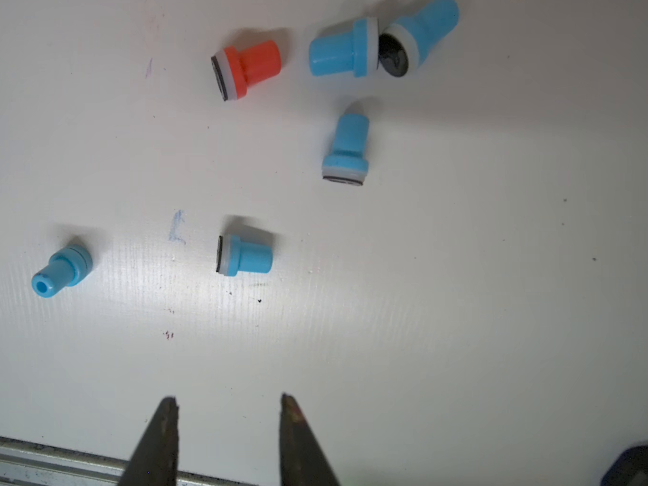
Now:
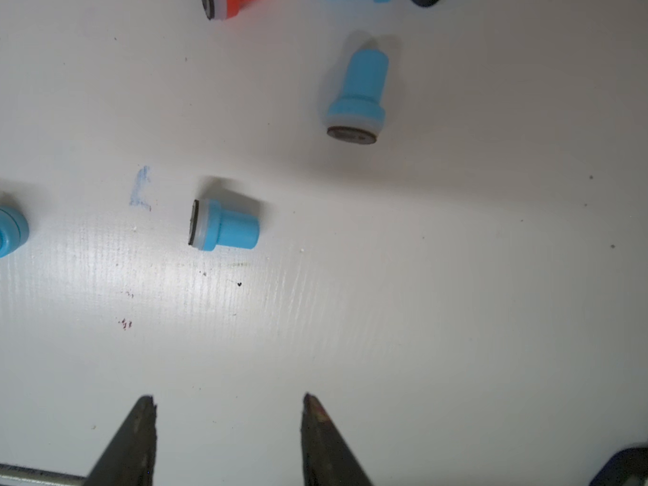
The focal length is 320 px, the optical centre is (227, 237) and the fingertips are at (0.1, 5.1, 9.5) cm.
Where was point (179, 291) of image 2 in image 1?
[210, 307]
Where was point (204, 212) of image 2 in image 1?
[227, 246]
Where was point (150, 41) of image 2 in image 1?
[180, 117]
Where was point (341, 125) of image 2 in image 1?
[331, 175]
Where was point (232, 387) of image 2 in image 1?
[257, 388]
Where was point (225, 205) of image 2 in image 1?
[244, 239]
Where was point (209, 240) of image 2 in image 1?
[232, 268]
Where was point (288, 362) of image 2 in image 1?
[304, 366]
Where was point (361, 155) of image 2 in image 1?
[353, 195]
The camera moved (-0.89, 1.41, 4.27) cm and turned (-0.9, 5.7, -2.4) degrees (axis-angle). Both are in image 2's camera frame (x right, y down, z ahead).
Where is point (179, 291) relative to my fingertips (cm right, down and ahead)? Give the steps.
Match in image 1: (210, 307)
Lens distortion: small, but non-square pixels can throw off triangulation
Depth ≈ 19.9 cm
Right of the camera ≈ -3.0 cm
Down from the camera ≈ 3.1 cm
Offset = (right, down, depth) - fingertips = (-3.0, 3.1, 19.9) - (0.1, 5.1, 9.5) = (-3.1, -2.0, 10.4) cm
Would closing now pinch that exact spot? no
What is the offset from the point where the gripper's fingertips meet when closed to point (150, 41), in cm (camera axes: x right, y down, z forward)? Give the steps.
Match in image 1: (180, 117)
Lens distortion: small
Without the rotation = (180, 117) rotated by (0.9, -5.7, 2.4) degrees = (152, 106)
Shift in y = 106 - 41 = 65 px
Pixels from centre = 106 - 237 = -131 px
Depth = (focal length · move down - pixels from centre · move ahead) / shift = (320 · 1.41 - (-131) · 4.27) / 65 = (451.2 - (-559.37)) / 65 = 1010.57 / 65 = 15.5 cm
Right of the camera ≈ -3.8 cm
Down from the camera ≈ -8.9 cm
Offset = (right, down, depth) - fingertips = (-3.8, -8.9, 15.5) - (0.1, 5.1, 9.5) = (-3.9, -14.0, 6.0) cm
Would closing now pinch that exact spot? no
